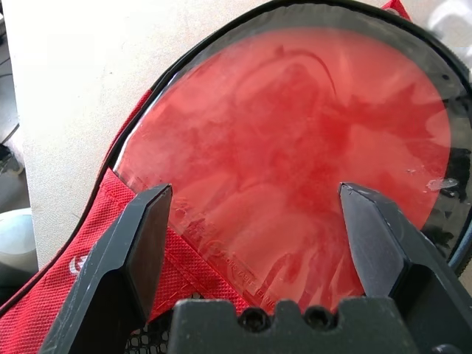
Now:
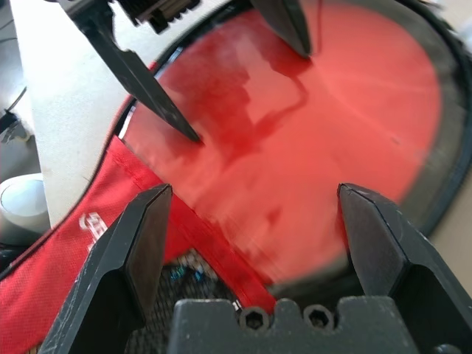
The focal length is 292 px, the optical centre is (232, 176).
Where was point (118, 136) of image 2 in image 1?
[112, 169]
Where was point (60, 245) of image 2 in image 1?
[48, 291]
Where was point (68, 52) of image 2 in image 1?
[63, 86]
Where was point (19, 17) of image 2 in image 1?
[16, 53]
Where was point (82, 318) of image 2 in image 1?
on the gripper
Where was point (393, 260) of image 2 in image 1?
on the gripper
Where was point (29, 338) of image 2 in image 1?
out of view
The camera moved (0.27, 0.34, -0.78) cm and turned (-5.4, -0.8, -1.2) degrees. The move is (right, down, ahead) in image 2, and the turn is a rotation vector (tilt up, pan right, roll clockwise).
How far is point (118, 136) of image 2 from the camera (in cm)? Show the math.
Match in image 1: (112, 169)
Lens distortion: small
Without the rotation = (112, 169) rotated by (5.4, 0.8, 1.2) degrees = (116, 139)
Disparity in y = 139 - 136 = 3 px, too small to triangulate
Depth by eye ≈ 16.5 cm
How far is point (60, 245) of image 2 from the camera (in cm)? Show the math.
Match in image 1: (48, 291)
Lens distortion: small
Without the rotation = (48, 291) rotated by (5.4, 0.8, 1.2) degrees = (57, 256)
Disparity in y = 256 - 245 = 11 px
Pixels from centre = 256 - 176 = 80 px
Depth = (focal length * move down - pixels from centre * move ahead) / disparity = (292 * 0.34 - 80 * (-0.78)) / 11 = (99.28 - (-62.4)) / 11 = 161.68 / 11 = 14.7 cm
